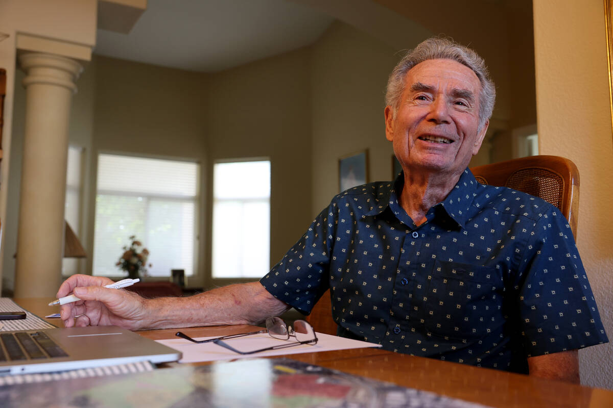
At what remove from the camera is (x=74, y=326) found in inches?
40.1

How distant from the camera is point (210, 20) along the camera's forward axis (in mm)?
6281

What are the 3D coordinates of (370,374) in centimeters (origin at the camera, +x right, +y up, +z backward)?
(7, -20, -62)

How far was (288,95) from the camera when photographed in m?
7.52

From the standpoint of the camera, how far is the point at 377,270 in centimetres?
124

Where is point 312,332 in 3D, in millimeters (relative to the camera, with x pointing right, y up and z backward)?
(10, -210, -862)

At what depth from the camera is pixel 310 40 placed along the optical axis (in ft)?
23.5

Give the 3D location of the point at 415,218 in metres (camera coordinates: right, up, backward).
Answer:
(0.27, -0.04, -1.32)

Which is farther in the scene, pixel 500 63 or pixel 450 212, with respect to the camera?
pixel 500 63

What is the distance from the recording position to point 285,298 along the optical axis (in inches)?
52.8

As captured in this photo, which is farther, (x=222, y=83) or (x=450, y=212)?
(x=222, y=83)

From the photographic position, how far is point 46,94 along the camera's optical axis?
3.53 m

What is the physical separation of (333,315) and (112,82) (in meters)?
6.85

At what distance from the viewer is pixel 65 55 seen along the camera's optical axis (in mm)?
3512

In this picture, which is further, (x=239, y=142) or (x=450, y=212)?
(x=239, y=142)

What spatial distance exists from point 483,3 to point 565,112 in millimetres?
3588

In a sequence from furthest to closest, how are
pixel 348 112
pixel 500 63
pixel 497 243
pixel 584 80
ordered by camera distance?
pixel 348 112 > pixel 500 63 > pixel 584 80 > pixel 497 243

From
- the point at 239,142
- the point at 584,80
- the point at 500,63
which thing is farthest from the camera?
the point at 239,142

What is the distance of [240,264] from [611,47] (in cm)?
676

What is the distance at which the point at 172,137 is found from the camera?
774 centimetres

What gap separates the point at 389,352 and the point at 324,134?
6.33 metres

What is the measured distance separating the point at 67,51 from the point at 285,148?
167 inches

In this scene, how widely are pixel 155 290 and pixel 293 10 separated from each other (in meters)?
3.54
